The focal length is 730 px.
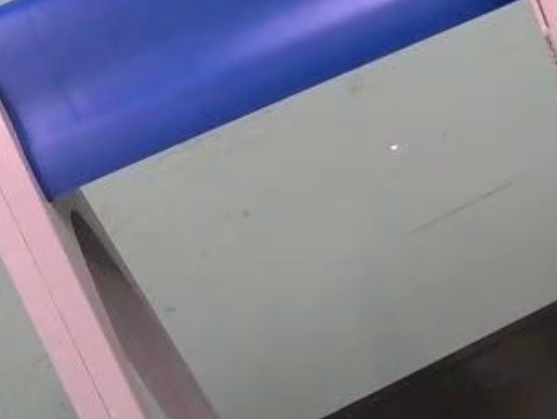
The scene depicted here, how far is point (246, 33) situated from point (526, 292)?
55.3 centimetres

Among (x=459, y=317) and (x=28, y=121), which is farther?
(x=459, y=317)

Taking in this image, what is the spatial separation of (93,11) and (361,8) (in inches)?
3.77

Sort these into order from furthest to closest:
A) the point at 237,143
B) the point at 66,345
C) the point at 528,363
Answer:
the point at 237,143 > the point at 528,363 > the point at 66,345

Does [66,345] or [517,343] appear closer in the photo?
[66,345]

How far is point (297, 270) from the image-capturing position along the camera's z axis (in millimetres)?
697

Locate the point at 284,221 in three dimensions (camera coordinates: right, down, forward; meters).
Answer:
(0.007, 0.012, 0.686)

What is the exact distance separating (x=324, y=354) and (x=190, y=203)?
0.666 feet

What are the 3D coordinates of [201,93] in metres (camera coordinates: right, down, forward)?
(-0.027, -0.041, 0.269)

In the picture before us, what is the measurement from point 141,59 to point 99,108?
0.023 meters

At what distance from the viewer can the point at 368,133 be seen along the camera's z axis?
0.679m

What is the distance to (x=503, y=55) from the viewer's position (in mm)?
683

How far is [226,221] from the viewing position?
0.679 meters

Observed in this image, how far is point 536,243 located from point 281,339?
27.8 cm

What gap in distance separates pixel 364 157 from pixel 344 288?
0.130 meters

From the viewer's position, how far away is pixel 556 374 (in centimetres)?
35.9

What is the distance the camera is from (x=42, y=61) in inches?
10.62

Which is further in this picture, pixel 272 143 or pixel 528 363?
pixel 272 143

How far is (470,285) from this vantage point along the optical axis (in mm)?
721

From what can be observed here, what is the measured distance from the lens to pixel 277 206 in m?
0.682

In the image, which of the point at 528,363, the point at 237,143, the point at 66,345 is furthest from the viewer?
the point at 237,143

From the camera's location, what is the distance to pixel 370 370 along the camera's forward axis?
0.730 m

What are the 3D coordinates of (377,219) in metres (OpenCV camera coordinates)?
(0.097, 0.010, 0.699)
